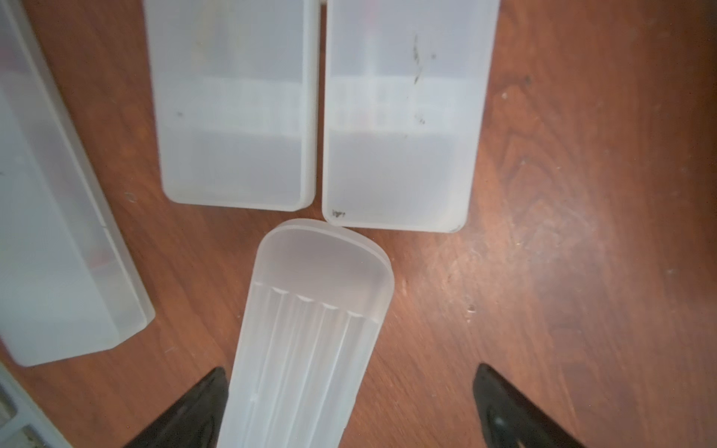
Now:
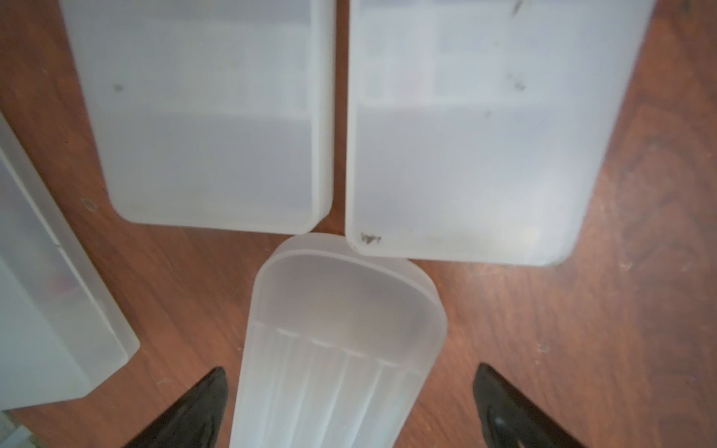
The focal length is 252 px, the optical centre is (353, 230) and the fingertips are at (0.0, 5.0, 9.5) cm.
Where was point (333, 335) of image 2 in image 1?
[314, 292]
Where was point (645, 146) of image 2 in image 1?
[518, 162]
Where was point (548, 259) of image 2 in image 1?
[450, 228]
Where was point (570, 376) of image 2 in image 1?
[494, 333]
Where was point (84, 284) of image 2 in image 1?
[120, 258]
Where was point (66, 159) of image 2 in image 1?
[118, 163]
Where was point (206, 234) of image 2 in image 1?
[219, 219]
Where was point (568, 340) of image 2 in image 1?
[488, 302]
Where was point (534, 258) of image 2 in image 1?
[443, 227]
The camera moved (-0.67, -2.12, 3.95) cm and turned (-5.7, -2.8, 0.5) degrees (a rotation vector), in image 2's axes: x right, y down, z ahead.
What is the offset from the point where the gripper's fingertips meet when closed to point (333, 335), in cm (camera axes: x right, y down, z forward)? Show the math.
Match in image 1: (314, 292)
Lens distortion: small
Corrected for the turn = (314, 292) rotated by (5.7, 2.8, -0.5) degrees = (328, 266)
Parallax in y = 266 - 335 = -69 px
Pixels from centre = 266 - 230 = 36 px
Depth = (focal length * move down - pixels from centre * move ahead) / parallax = (252 * (-2.12) - 36 * 3.95) / (-69) = (-534.24 - 142.2) / (-69) = -676.44 / (-69) = 9.8 cm
Right of the camera ~ -0.8 cm
Down from the camera ~ 3.8 cm
Offset = (right, down, depth) - fingertips = (-0.8, 3.8, 9.8) - (0.0, 5.0, 9.5) = (-0.8, -1.2, 0.3) cm
Is that point where the fingertips would close? maybe
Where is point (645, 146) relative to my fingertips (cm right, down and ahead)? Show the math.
Match in image 1: (518, 162)
Lens distortion: small
Corrected for the turn = (518, 162) rotated by (5.7, 2.8, -0.5) degrees = (541, 130)
Parallax in x = 541 - 645 = -104 px
Pixels from centre = 541 - 353 = 188 px
Depth = (focal length * move right - pixels from centre * move ahead) / parallax = (252 * (-0.67) - 188 * 3.95) / (-104) = (-168.84 - 742.6) / (-104) = -911.44 / (-104) = 8.8 cm
Right of the camera = (x - centre x) * depth / focal length = (645 - 353) * 8.8 / 252 = 10.2 cm
Down from the camera = (y - centre y) * depth / focal length = (146 - 230) * 8.8 / 252 = -2.9 cm
Offset = (right, down, depth) - fingertips = (10.2, -2.9, 8.8) - (0.0, 5.0, 9.5) = (10.2, -7.9, -0.7) cm
Is that point where the fingertips would close? no
